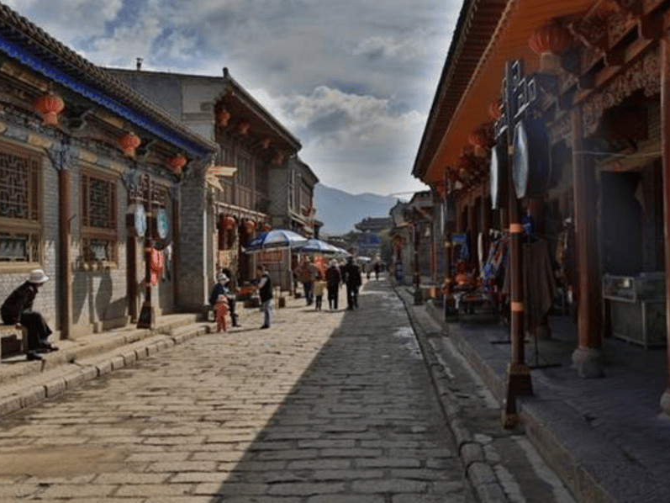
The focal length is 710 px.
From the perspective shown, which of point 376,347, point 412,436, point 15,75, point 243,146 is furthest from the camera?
point 243,146

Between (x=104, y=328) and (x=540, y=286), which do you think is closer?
(x=540, y=286)

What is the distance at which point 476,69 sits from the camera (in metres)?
9.09

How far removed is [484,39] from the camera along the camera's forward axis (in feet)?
26.4

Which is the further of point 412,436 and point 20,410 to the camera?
point 20,410

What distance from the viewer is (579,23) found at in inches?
268

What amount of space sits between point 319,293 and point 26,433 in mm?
18146

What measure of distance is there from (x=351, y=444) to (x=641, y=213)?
647 centimetres

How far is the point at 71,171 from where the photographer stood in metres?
13.4

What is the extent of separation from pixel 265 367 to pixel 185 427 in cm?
413

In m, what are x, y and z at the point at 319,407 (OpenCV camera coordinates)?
(-0.18, 1.81, 8.25)

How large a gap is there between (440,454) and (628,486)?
7.73ft

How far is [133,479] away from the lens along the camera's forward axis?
5610 mm

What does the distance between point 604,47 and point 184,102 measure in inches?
720

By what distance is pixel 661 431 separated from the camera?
5180 millimetres

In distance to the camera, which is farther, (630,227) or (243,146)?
(243,146)

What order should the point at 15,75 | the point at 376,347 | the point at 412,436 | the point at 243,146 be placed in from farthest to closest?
the point at 243,146 > the point at 376,347 > the point at 15,75 > the point at 412,436

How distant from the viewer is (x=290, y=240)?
2524 cm

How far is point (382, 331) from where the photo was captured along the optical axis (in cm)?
1709

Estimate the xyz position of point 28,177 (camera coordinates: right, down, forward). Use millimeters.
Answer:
(-5096, -1236, 11905)

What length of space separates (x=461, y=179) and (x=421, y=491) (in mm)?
14013

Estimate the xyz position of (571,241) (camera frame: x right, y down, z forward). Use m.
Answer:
(3.93, -0.16, 11.80)

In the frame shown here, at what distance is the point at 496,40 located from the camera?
753cm
